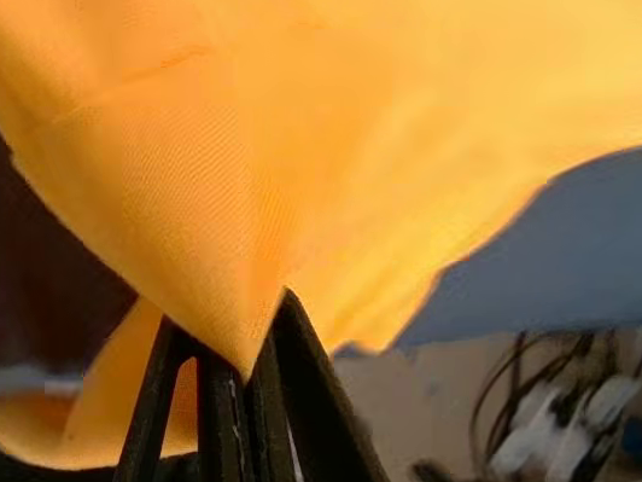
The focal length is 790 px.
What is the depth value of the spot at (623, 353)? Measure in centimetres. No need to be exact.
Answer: about 139cm
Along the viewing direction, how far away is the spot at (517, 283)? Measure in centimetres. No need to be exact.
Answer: about 31cm
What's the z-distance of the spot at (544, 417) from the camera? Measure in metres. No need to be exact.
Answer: about 1.25m
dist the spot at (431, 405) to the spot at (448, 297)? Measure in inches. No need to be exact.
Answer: about 35in
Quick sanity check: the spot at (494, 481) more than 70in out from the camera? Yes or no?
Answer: no
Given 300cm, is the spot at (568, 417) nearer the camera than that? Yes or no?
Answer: yes
